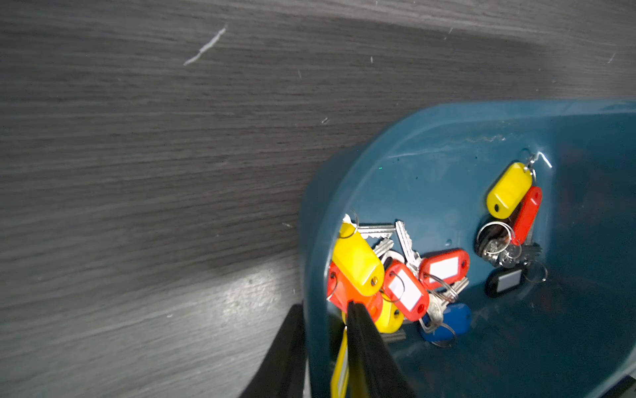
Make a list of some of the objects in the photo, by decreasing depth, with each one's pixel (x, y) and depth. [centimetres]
black key tag: [502, 280], 16.9 cm
red key tag: [531, 202], 16.5 cm
yellow key tag: [503, 198], 15.4 cm
red key tag: [451, 267], 14.8 cm
silver metal key: [410, 256], 13.8 cm
yellow key tag: [390, 319], 13.2 cm
silver metal key: [385, 231], 13.1 cm
silver metal key: [386, 244], 13.0 cm
red key tag: [400, 285], 12.9 cm
red key tag: [341, 291], 11.2 cm
yellow key tag: [352, 255], 11.2 cm

